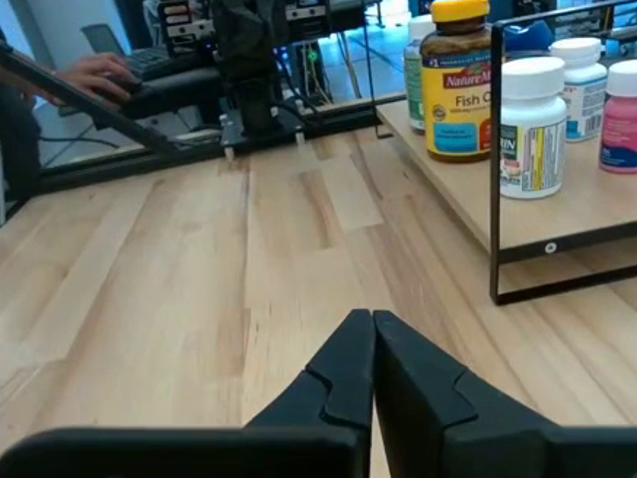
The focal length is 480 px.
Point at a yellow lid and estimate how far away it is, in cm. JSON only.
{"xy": [458, 8], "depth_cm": 38.2}
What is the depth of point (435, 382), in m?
0.070
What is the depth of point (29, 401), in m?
0.323
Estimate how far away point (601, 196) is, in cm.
34.5
